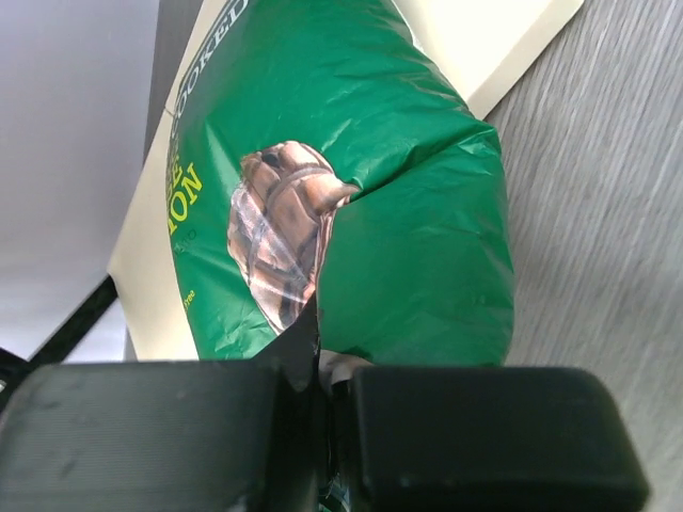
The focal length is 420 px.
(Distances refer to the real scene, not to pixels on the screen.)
- For the log: distance between pixel (656,117) and pixel (402,297)? No need to be exact. Write numbers in words.
- thirteen centimetres
- For the log: distance between pixel (34,80) and pixel (172,357)? No need to be exact. Write numbers in words.
- thirty centimetres
- For the log: distance between pixel (666,382) and pixel (374,194)? No need to be exact. Write numbers in words.
- thirteen centimetres
- Which has the larger depth value, pixel (374,194) or pixel (34,80)?
- pixel (34,80)
- How much depth separates pixel (402,297) from pixel (132,304)? No need to be exact. Write numbers in words.
- thirty-five centimetres
- Quick one: depth of pixel (172,357)? No need to be exact. Write numbers in words.
- thirty-eight centimetres
- For this image, determine the depth of pixel (666,382). No need to be exact. Write numbers in words.
- fifteen centimetres
- Pixel (656,117) is how far from the camera? No need to be exact. Write numbers in words.
- fifteen centimetres
